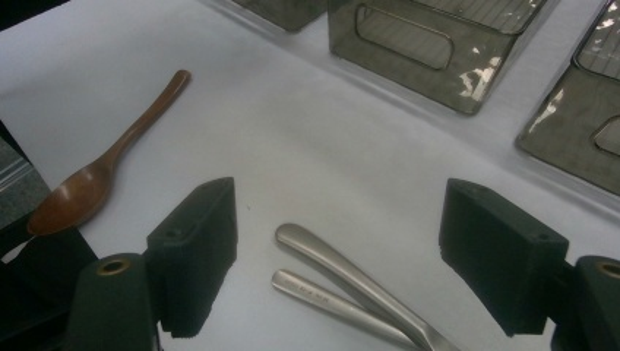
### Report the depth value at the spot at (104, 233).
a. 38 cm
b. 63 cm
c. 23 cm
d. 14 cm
c

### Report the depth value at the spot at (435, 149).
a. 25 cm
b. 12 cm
a

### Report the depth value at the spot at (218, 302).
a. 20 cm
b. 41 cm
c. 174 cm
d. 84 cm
a

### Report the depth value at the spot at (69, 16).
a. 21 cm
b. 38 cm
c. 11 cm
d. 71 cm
b

